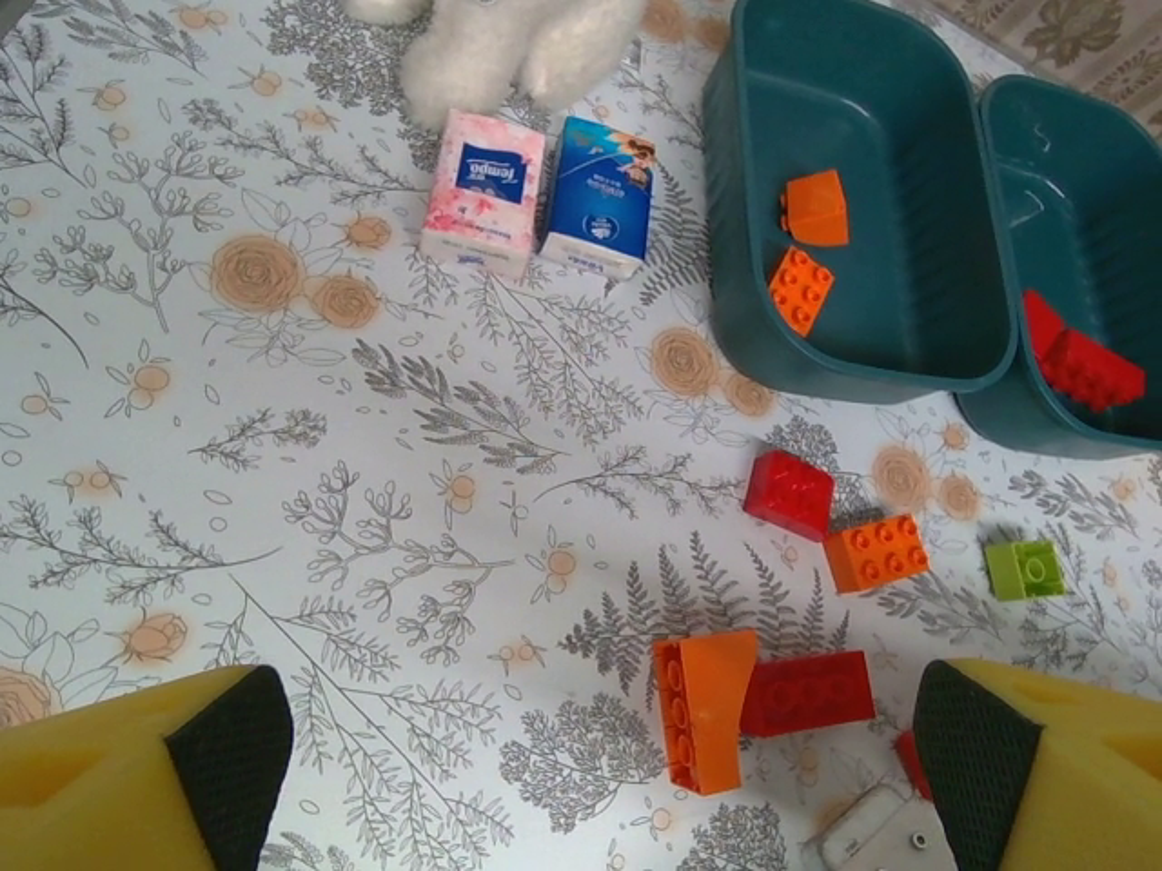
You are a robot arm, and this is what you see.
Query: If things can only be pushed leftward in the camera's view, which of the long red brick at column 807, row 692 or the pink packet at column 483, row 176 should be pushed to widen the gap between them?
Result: the pink packet
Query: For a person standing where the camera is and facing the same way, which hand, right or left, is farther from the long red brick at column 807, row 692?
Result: left
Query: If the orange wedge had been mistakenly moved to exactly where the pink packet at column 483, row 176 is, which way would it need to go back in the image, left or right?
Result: right
